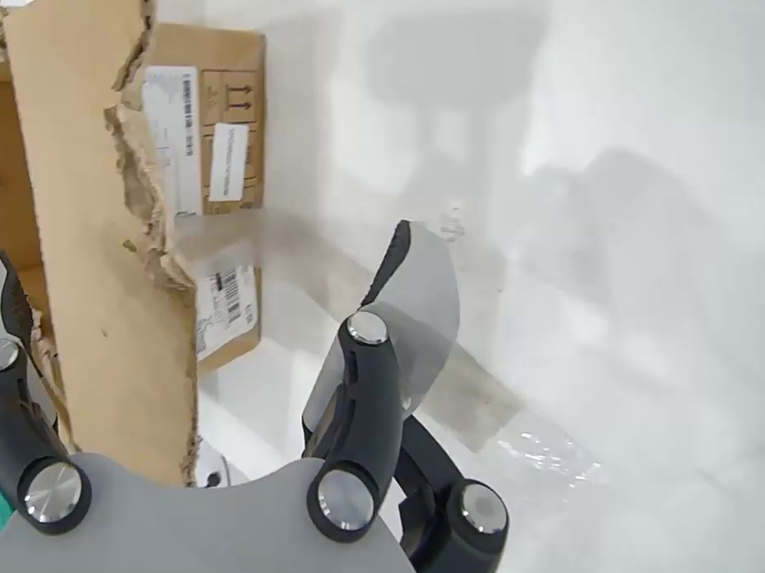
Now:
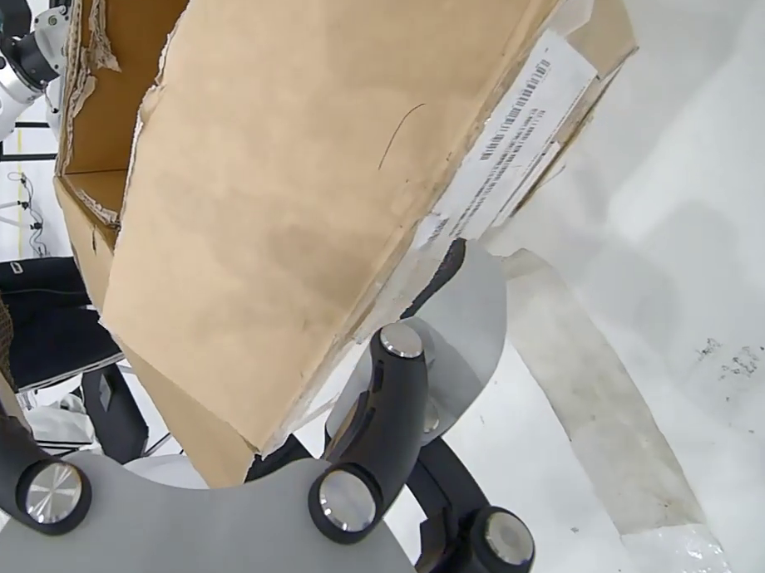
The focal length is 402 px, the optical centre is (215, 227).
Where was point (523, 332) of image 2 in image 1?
[313, 278]
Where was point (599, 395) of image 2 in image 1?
hidden
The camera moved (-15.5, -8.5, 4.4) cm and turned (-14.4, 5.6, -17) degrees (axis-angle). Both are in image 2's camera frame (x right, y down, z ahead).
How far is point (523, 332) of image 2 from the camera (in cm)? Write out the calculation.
In image 1: (313, 278)
Lens distortion: too large to triangulate
Depth by eye ≈ 23.7 cm
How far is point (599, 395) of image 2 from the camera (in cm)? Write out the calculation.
In image 1: hidden, so can't triangulate
Depth by eye ≈ 21.0 cm
